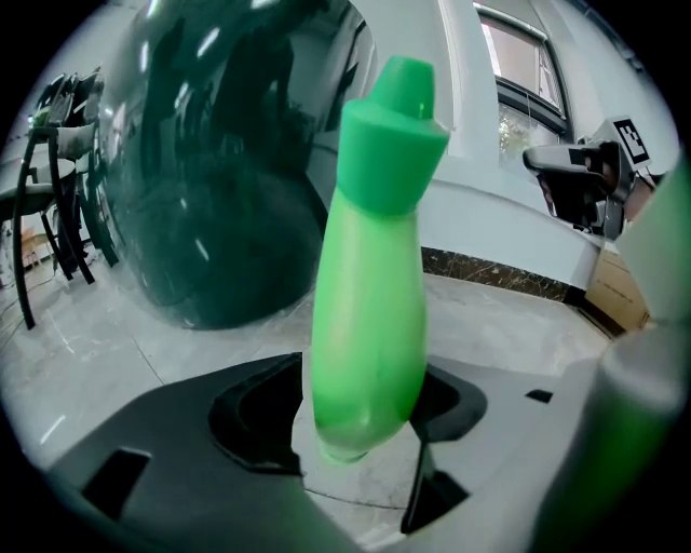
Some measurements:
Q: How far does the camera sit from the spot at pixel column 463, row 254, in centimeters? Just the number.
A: 52.7
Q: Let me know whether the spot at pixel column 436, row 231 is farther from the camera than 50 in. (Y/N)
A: N
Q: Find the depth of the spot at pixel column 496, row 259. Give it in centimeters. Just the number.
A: 49.1
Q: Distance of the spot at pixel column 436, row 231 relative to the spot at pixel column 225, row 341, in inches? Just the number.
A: 26.9
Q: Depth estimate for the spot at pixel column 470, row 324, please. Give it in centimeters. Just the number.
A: 32.0
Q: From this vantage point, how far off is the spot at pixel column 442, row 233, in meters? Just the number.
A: 0.530
